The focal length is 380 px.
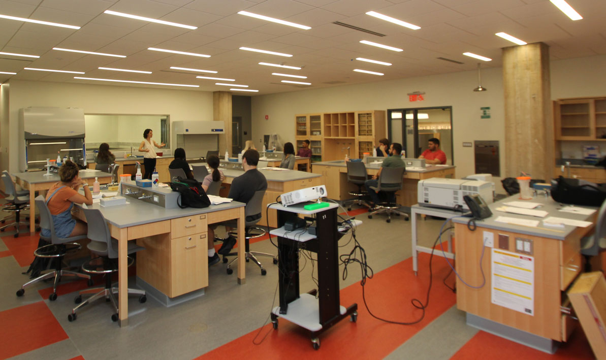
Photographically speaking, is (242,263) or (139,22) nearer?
(242,263)

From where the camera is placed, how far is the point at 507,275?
279cm

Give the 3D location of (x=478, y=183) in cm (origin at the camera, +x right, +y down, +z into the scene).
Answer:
(172, 3, 374)

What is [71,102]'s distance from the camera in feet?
33.6

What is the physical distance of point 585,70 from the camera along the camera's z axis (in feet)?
24.7

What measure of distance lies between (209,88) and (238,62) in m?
4.68

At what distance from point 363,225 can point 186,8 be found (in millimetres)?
4135

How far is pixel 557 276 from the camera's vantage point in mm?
2570

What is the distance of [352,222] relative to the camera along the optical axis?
307cm

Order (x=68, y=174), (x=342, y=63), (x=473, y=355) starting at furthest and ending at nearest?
(x=342, y=63) → (x=68, y=174) → (x=473, y=355)

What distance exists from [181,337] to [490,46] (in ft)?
21.5

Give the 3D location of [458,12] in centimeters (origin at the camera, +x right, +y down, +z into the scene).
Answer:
(192, -207, 472)

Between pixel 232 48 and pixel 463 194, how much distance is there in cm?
452

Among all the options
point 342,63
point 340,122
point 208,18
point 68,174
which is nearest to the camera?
point 68,174

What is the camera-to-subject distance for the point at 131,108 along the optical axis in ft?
37.0

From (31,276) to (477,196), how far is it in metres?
4.61

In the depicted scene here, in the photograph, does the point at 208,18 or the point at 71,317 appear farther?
the point at 208,18

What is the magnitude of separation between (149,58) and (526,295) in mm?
6931

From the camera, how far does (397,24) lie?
5.16m

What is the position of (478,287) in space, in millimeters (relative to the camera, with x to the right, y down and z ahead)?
(1345, 823, 2934)

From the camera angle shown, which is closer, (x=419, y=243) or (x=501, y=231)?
(x=501, y=231)

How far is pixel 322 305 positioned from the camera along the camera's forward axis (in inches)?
110

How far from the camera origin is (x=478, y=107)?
8.98m
